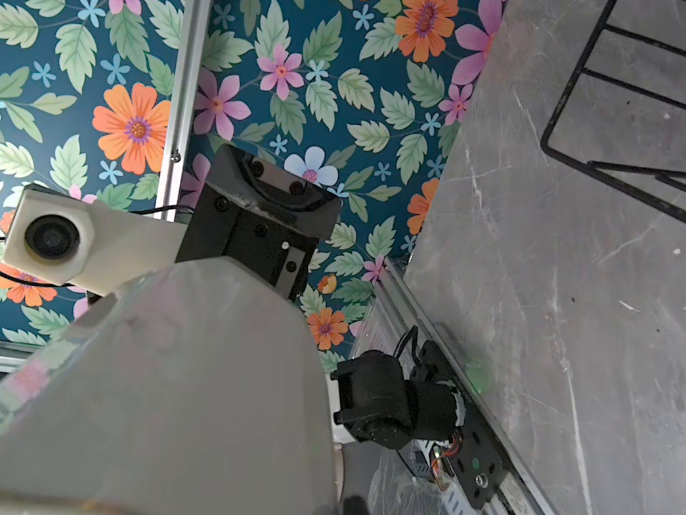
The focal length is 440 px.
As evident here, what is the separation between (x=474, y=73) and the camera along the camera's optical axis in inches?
27.91

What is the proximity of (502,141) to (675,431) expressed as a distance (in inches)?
13.59

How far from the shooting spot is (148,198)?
0.677 metres

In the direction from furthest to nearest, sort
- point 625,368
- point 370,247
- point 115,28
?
point 370,247
point 115,28
point 625,368

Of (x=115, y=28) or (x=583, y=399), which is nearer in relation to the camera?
(x=583, y=399)

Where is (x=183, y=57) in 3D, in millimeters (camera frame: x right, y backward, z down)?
(-208, -572, -245)

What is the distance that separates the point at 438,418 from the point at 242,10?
1.829 ft

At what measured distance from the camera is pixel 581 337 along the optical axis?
40.2cm

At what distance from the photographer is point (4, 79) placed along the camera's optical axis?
0.574 m

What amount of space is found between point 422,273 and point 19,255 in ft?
1.818

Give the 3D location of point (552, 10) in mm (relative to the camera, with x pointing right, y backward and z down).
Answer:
(235, -518, -261)

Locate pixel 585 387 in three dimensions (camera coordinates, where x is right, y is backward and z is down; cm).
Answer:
(20.8, -38.9, 10.6)

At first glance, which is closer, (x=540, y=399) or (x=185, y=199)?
(x=540, y=399)

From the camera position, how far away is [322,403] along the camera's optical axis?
0.103 m

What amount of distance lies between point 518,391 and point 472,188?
0.256 meters

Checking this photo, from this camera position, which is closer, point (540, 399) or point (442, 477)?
point (540, 399)

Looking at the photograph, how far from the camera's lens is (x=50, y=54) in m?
0.576

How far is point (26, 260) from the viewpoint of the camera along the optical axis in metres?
0.189

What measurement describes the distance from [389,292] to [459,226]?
0.195 metres

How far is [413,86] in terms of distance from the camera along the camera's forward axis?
0.698 m

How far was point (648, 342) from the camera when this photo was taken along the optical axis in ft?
1.143

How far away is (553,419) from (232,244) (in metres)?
0.343

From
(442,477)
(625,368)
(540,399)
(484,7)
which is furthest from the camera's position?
(484,7)
